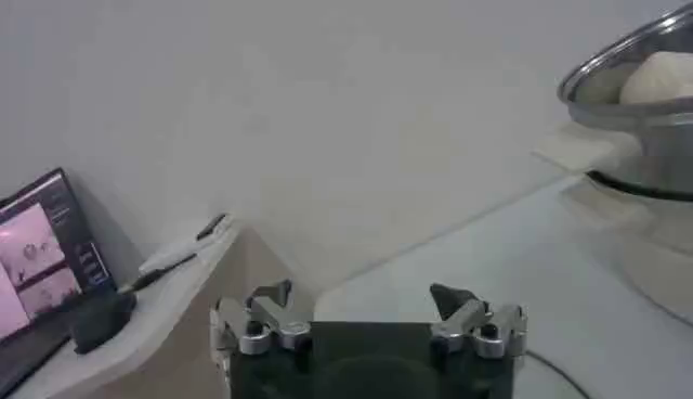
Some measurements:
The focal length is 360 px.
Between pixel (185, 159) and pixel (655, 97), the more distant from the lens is pixel (185, 159).
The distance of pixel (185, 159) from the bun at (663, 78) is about 26.6in.
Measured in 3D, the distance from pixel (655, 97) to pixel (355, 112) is 15.5in.
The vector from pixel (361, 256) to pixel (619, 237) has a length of 16.9in.
